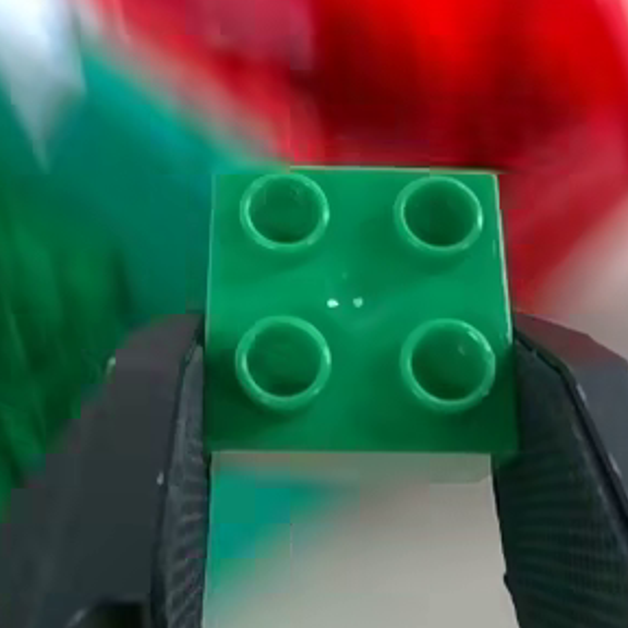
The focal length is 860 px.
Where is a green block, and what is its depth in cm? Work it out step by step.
Location: (356, 312)
Edges: (206, 310), (509, 310)
Apparent size = 509 − 206 = 303 px
True size ≈ 3.1 cm
Distance from the camera = focal length × true size / apparent size = 860 × 3.1 / 303 = 8.8 cm
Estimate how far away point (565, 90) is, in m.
0.249
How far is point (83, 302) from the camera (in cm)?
22.6
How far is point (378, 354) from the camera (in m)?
0.088
